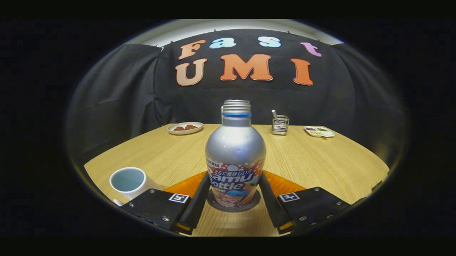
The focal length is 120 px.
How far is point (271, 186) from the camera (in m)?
0.102
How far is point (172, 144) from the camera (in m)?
0.462
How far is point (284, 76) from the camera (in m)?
0.658
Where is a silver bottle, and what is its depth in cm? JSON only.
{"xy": [235, 145], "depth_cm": 10.2}
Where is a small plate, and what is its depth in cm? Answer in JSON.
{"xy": [179, 132], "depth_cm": 58.9}
